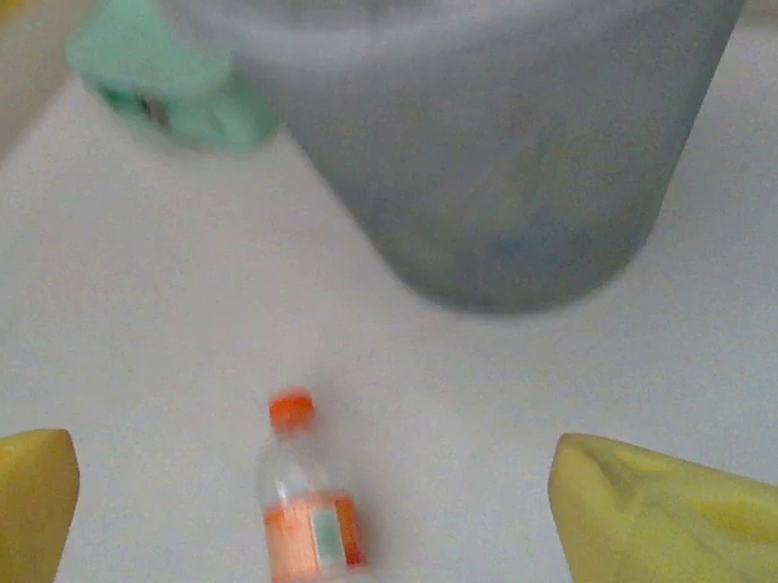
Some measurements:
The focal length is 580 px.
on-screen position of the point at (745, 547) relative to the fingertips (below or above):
below
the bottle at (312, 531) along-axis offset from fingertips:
15.0 cm
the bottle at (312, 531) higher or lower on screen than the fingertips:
lower
